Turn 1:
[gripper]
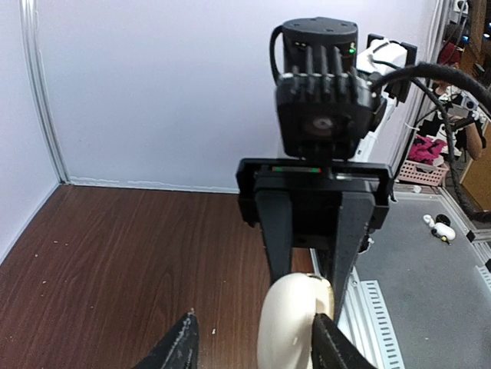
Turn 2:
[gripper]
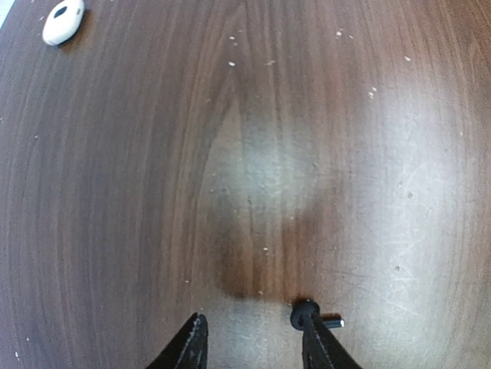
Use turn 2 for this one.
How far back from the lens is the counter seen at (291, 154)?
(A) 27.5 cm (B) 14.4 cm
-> (B)
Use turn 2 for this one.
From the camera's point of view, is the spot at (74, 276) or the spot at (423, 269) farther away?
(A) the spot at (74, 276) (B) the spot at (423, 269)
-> (A)
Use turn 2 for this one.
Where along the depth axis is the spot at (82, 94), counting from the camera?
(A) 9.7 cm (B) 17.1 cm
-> (B)
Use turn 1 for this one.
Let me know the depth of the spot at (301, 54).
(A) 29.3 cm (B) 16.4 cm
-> (B)
